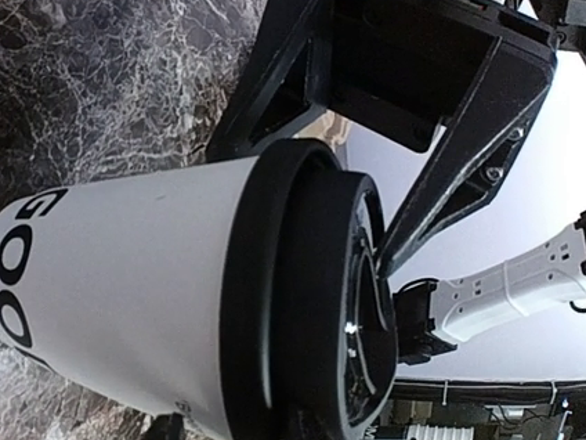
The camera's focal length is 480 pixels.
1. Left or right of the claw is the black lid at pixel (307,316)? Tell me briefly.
The black lid at pixel (307,316) is positioned to the gripper's right.
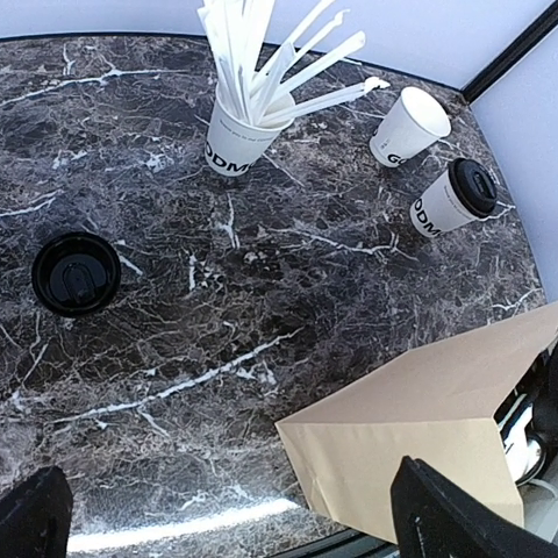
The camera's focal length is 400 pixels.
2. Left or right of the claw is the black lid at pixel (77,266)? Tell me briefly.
The black lid at pixel (77,266) is positioned to the gripper's left.
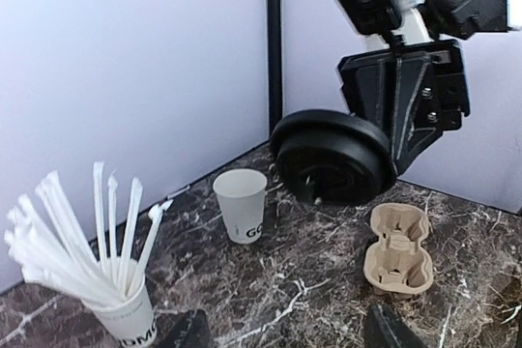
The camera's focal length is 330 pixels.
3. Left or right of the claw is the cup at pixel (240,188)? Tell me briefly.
The cup at pixel (240,188) is positioned to the gripper's left.
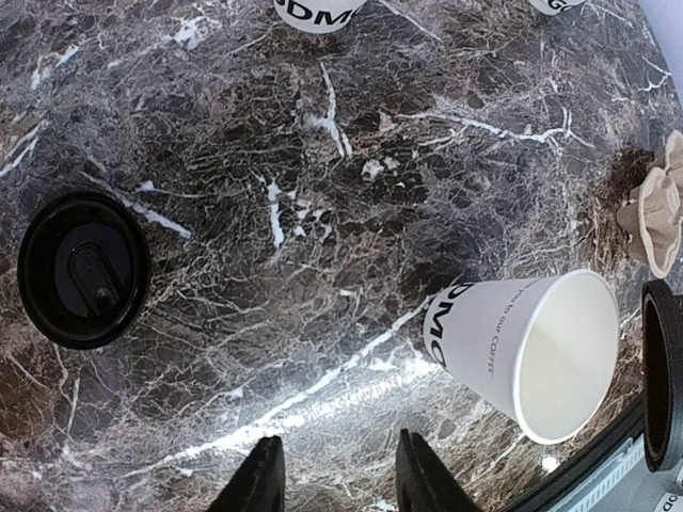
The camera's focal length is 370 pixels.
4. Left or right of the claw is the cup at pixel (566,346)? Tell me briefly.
The cup at pixel (566,346) is positioned to the gripper's right.
